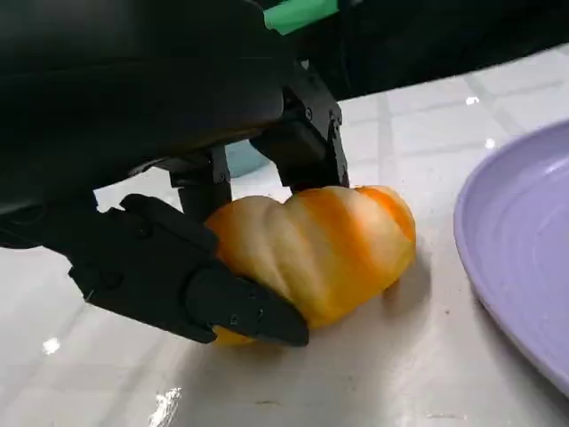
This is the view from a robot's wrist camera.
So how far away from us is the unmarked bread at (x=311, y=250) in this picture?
5.0 inches
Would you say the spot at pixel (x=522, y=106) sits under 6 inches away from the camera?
nope
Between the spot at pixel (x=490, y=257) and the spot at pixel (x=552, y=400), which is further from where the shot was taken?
the spot at pixel (x=490, y=257)
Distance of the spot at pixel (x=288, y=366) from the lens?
5.6 inches
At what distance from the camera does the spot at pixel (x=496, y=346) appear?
4.9 inches
